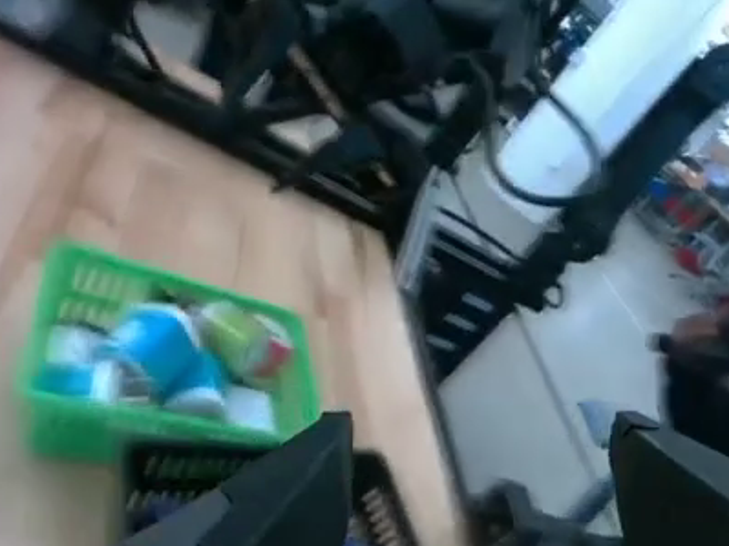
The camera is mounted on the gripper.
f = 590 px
Question: In the wrist camera image, what side-to-side and up-down translation aligns the tool tip with the black basket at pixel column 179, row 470? Roughly is fine.
Answer: 13 centimeters left, 10 centimeters down

Question: Relative to my fingertips, how far to the side is the green tray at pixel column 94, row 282? Roughly is fine.
Answer: 20 centimeters left

Question: tcp to the black basket along the approach axis, how far
Roughly is fine.
Answer: 15 centimeters

Question: How far from the camera would you say the green tray is? Roughly is fine.
Answer: 34 centimeters

